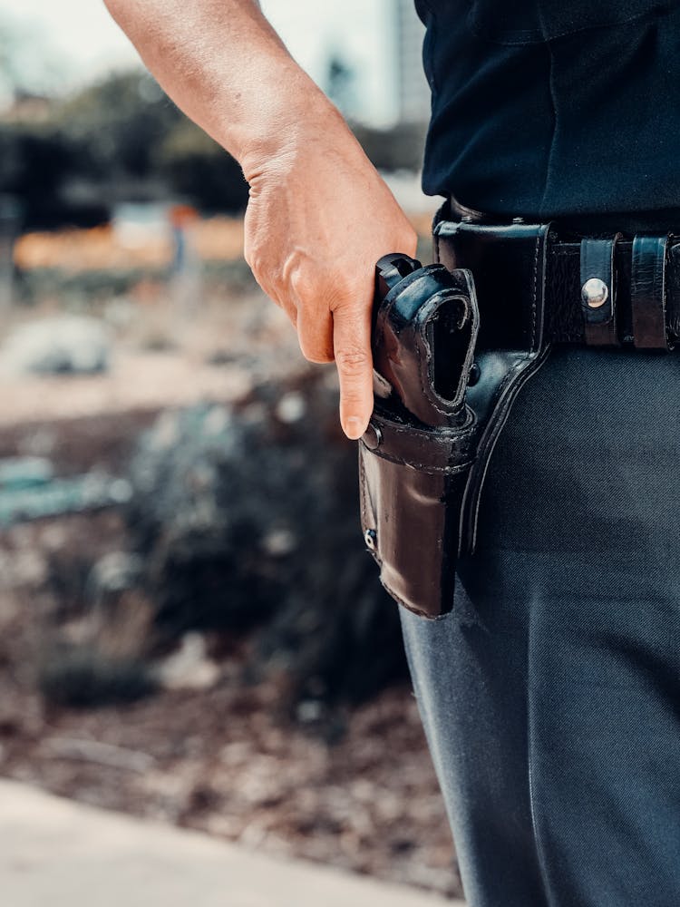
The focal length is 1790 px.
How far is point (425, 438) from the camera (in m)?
0.979
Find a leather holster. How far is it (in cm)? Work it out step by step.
Location: (446, 396)
Opposite edges: (400, 603), (484, 225)
Size in pixels = √((484 − 400)² + (603 − 225)²) = 387 px
Real size ≈ 21.4 cm
Distance from the camera = focal length × real size ÷ size in pixels = 1790 × 21.4 ÷ 387 = 99.0 cm
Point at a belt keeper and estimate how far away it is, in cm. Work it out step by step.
Location: (648, 291)
Opposite edges: (648, 236), (649, 348)
Size in pixels = √((649 − 648)² + (348 − 236)²) = 112 px
Real size ≈ 5.9 cm
Distance from the camera = focal length × real size ÷ size in pixels = 1790 × 5.9 ÷ 112 = 94.3 cm
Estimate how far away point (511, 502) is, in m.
0.990
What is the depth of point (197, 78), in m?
1.037
